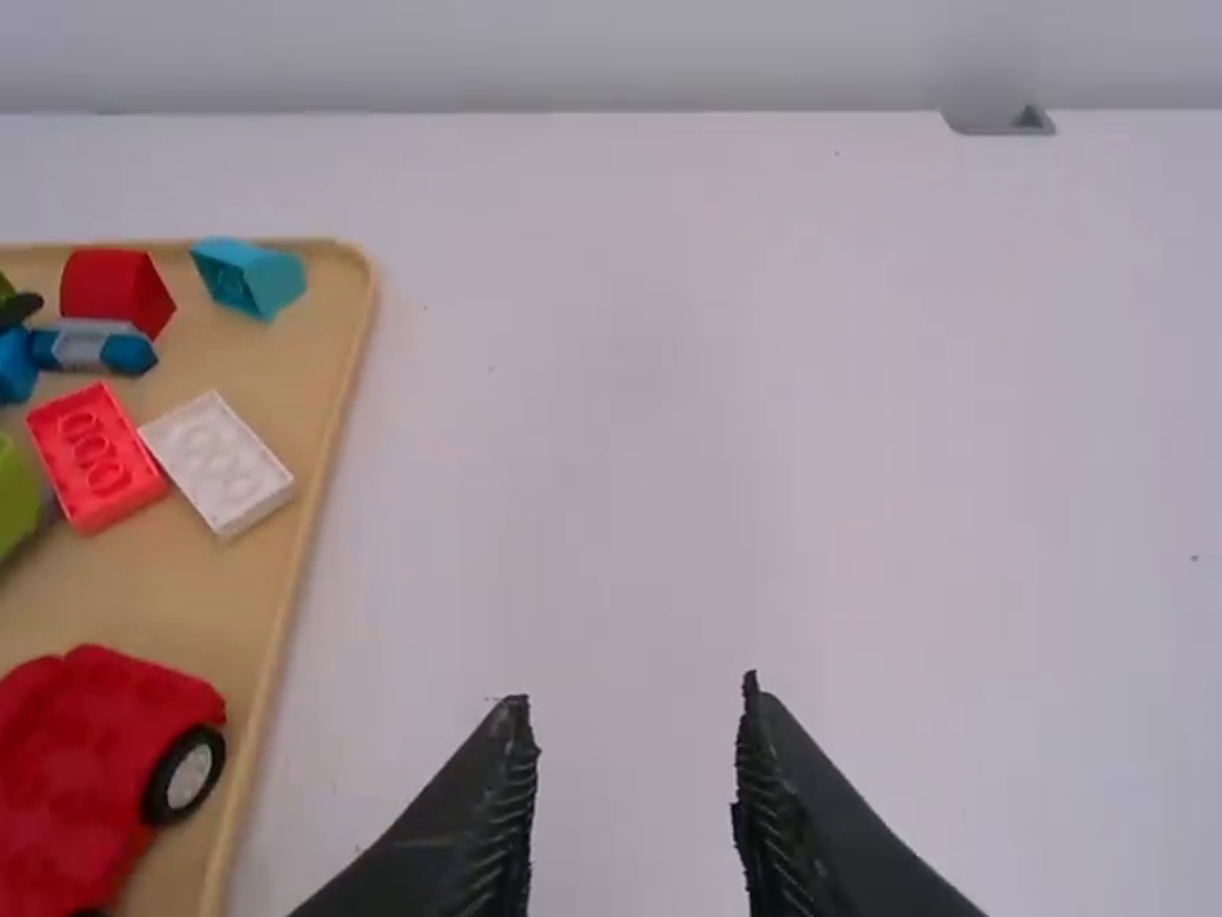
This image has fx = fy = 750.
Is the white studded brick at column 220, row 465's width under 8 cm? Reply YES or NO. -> YES
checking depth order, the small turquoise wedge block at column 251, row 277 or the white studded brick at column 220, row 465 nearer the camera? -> It's the white studded brick.
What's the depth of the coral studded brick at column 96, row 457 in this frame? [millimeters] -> Its depth is about 278 mm.
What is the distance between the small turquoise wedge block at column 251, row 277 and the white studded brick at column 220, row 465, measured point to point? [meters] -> approx 0.099 m
